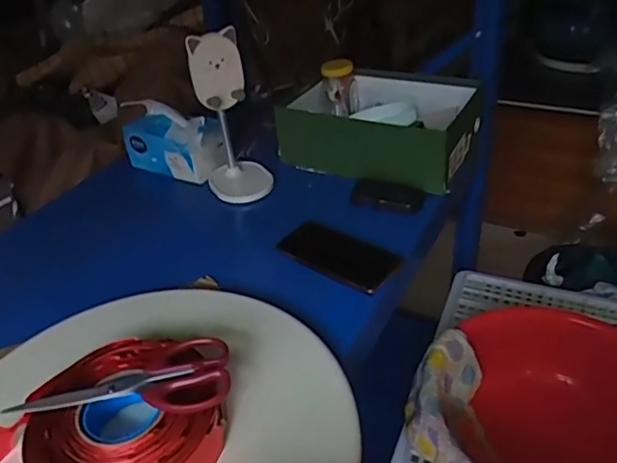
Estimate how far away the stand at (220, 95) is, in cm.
84.3
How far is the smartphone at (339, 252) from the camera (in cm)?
73.0
